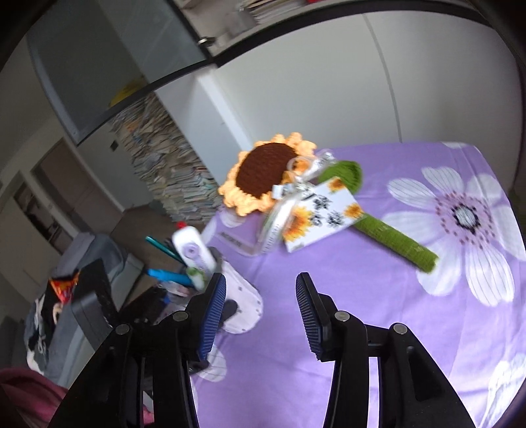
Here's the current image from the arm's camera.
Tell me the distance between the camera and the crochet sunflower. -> Roughly 338 millimetres from the viewpoint.
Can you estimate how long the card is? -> That's around 101 millimetres.
